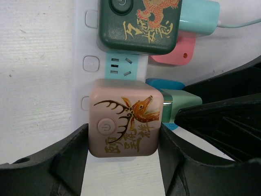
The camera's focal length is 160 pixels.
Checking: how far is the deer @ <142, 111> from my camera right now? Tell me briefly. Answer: Its depth is about 11.7 cm.
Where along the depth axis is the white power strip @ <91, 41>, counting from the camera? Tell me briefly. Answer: I'd estimate 15.1 cm.
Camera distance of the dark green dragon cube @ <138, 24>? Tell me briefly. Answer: Estimated at 10.3 cm.
